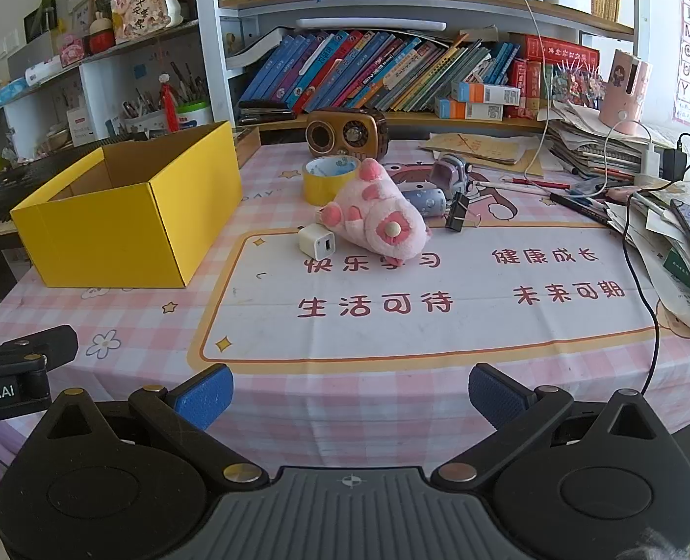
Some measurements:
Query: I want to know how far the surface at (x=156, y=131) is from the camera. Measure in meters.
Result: About 0.832 m.
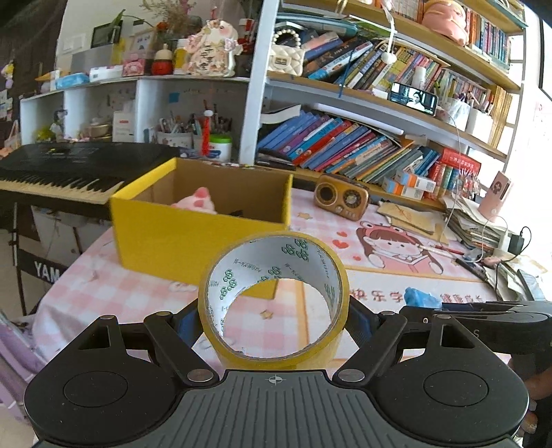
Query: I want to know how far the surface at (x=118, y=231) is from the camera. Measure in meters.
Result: About 0.308 m.
